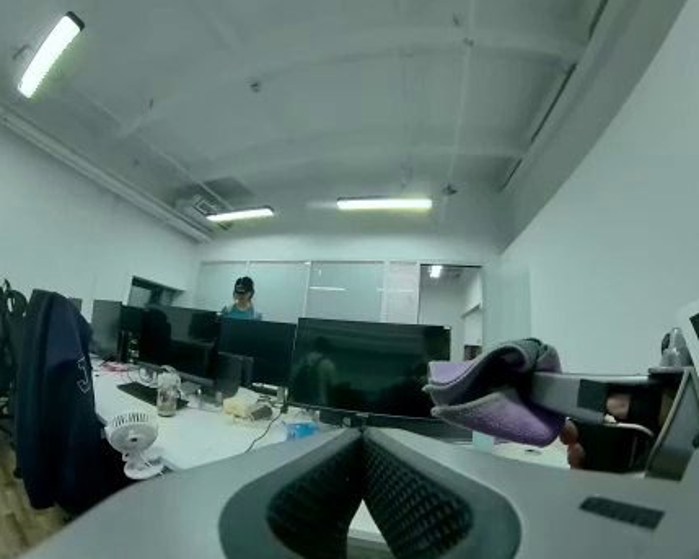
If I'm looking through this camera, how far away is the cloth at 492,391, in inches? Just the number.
6.3
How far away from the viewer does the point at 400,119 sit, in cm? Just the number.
265.7
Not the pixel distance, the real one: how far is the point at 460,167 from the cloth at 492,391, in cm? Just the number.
403.1
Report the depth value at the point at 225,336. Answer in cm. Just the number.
149.7
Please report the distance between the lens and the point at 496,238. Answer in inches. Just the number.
136.5
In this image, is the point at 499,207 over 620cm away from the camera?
no
